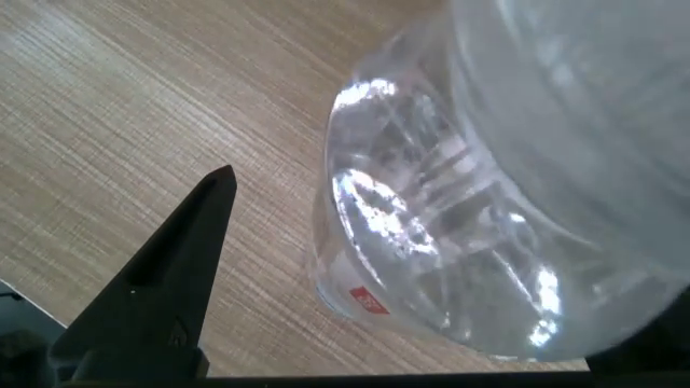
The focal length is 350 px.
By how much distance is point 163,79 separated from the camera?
0.223 m

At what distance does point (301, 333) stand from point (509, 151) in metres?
0.173

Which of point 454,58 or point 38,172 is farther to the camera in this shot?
point 454,58

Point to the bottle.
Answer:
(486,205)

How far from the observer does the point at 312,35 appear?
0.251 meters

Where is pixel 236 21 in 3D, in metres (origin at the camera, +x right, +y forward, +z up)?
(-0.074, 0.245, 0.120)

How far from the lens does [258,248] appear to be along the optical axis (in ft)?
0.648

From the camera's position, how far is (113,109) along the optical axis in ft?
0.696

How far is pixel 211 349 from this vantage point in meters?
0.178

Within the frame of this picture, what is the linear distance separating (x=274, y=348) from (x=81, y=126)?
171 mm

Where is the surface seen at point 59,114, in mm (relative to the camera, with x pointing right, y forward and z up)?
(-167, 207, 46)

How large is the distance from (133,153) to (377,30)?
18.6 centimetres

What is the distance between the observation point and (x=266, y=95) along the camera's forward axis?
0.230 m

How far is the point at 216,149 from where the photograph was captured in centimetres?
21.3

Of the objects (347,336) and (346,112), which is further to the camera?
(346,112)

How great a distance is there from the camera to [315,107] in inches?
9.13

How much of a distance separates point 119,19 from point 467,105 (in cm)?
24.1
